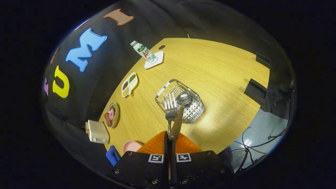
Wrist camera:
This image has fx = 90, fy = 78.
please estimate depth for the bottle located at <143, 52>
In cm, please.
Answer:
About 38.8 cm from the camera.
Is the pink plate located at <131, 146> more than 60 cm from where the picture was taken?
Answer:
no
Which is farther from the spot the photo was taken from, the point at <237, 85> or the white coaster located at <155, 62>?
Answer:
Looks like the white coaster located at <155, 62>.
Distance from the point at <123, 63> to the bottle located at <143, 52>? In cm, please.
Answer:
Looks like 29.6 cm.
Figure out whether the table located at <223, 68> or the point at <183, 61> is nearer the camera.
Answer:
The table located at <223, 68> sits closer.
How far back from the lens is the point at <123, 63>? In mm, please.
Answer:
About 579 mm from the camera.
